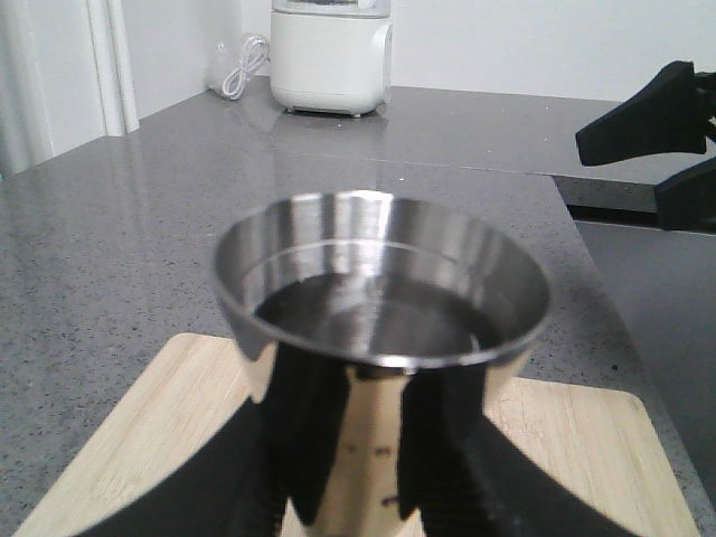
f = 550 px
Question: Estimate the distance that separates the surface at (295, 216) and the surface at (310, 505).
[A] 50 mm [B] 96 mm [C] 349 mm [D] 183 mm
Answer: A

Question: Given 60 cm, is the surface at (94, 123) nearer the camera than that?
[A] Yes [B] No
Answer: B

